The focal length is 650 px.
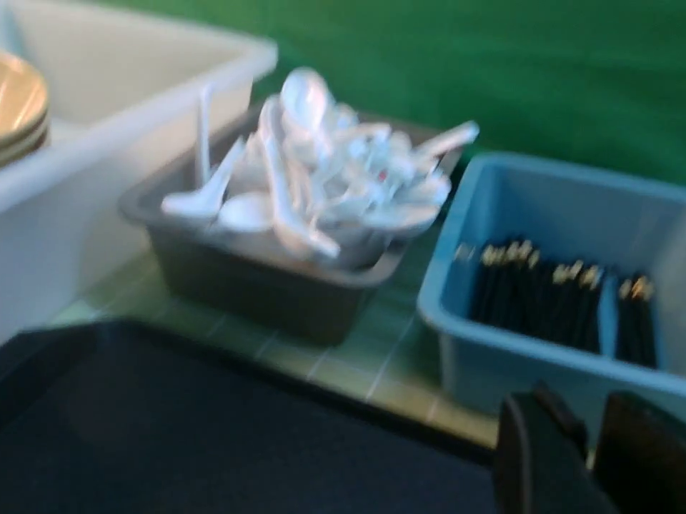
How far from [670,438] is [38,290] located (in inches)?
18.44

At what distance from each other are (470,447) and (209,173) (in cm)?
31.0

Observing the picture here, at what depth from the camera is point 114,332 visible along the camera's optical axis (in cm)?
49.2

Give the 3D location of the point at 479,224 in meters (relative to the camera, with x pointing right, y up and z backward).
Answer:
(0.131, 0.031, -0.625)

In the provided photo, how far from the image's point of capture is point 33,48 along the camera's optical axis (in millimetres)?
779

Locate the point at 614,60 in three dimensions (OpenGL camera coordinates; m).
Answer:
(0.249, 0.181, -0.606)

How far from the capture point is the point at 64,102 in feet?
2.62

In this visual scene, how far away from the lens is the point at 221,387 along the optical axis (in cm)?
46.1

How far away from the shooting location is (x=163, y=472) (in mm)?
399

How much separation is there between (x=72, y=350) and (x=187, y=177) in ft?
0.57

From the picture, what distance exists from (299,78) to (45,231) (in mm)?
233

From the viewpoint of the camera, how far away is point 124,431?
42.4cm

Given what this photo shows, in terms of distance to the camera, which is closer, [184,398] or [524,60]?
[184,398]

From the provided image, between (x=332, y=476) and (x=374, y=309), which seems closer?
(x=332, y=476)

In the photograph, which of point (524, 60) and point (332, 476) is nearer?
point (332, 476)

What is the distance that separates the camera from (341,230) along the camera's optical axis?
484mm

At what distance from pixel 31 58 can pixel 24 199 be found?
1.511ft

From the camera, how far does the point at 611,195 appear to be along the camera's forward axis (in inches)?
24.07

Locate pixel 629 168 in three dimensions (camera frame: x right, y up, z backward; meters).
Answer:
(0.283, 0.088, -0.648)

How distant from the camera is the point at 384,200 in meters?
0.50

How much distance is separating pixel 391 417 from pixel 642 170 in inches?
15.17
